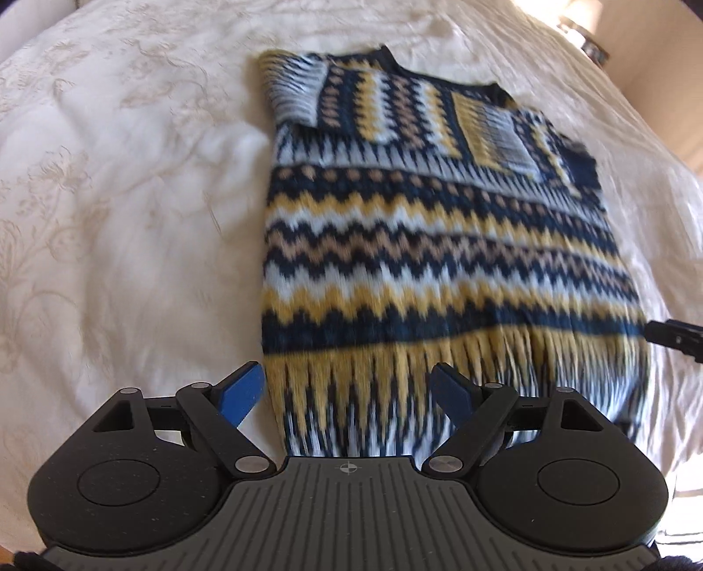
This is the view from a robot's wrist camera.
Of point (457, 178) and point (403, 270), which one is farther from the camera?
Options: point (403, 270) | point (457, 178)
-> point (457, 178)
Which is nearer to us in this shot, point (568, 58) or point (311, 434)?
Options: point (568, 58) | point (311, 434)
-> point (311, 434)
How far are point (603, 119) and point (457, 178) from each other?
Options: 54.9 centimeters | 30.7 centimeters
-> 54.9 centimeters
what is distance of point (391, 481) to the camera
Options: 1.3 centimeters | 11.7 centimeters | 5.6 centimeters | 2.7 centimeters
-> 5.6 centimeters
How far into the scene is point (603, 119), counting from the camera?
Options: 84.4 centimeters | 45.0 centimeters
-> 45.0 centimeters
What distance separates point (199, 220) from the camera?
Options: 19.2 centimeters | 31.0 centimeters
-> 19.2 centimeters
